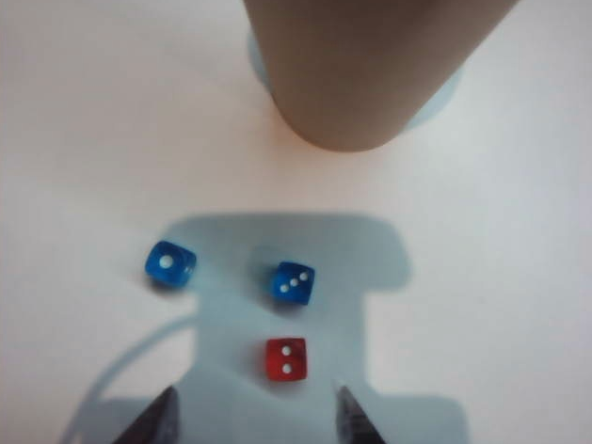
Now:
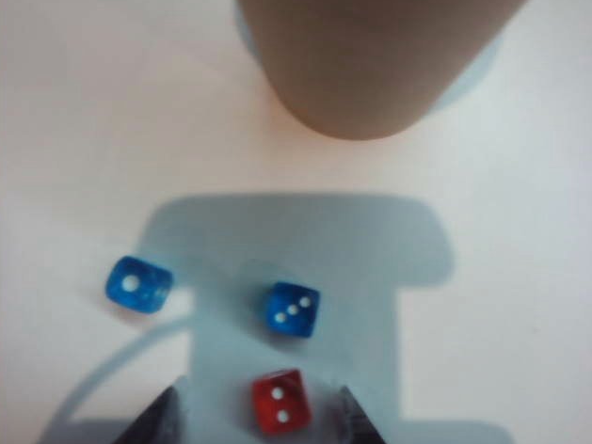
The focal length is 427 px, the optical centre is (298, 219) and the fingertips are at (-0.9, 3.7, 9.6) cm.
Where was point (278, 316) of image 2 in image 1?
[282, 287]
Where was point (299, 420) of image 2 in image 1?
[299, 375]
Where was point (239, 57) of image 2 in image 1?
[250, 83]
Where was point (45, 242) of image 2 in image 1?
[91, 230]
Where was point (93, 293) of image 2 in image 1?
[132, 272]
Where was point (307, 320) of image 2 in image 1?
[305, 291]
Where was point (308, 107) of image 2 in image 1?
[306, 125]
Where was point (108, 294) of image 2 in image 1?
[147, 270]
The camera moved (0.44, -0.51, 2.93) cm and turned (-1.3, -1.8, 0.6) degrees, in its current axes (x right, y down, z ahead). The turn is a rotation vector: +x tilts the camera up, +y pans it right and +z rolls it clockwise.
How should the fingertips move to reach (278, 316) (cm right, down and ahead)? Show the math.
Match in image 1: (282, 287)
Lens distortion: small
With the camera's turn undone = (282, 287) rotated by (1.3, 1.8, -0.6) degrees = (296, 277)
Parallax in y = 277 - 316 = -39 px
Pixels from centre = 277 - 219 = 58 px
Depth = (focal length · move down - pixels from centre · move ahead) / parallax = (427 · (-0.51) - 58 · 2.93) / (-39) = (-217.77 - 169.94) / (-39) = -387.71 / (-39) = 9.9 cm
Right of the camera = (x - centre x) · depth / focal length = (278 - 298) · 9.9 / 427 = -0.5 cm
Down from the camera = (y - centre y) · depth / focal length = (316 - 219) · 9.9 / 427 = 2.2 cm
Offset = (right, down, depth) - fingertips = (-0.5, 2.2, 9.9) - (-0.9, 3.7, 9.6) = (0.4, -1.5, 0.3) cm
Between the fingers? maybe
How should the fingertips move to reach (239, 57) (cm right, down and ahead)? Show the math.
Match in image 1: (250, 83)
Lens distortion: small
With the camera's turn undone = (250, 83) rotated by (1.3, 1.8, -0.6) degrees = (262, 73)
Parallax in x = 262 - 239 = 23 px
Pixels from centre = 262 - 298 = -36 px
Depth = (focal length · move right - pixels from centre · move ahead) / parallax = (427 · 0.44 - (-36) · 2.93) / 23 = (187.88 - (-105.48)) / 23 = 293.36 / 23 = 12.8 cm
Right of the camera = (x - centre x) · depth / focal length = (239 - 298) · 12.8 / 427 = -1.8 cm
Down from the camera = (y - centre y) · depth / focal length = (57 - 219) · 12.8 / 427 = -4.9 cm
Offset = (right, down, depth) - fingertips = (-1.8, -4.9, 12.8) - (-0.9, 3.7, 9.6) = (-0.9, -8.6, 3.2) cm
Between the fingers? no
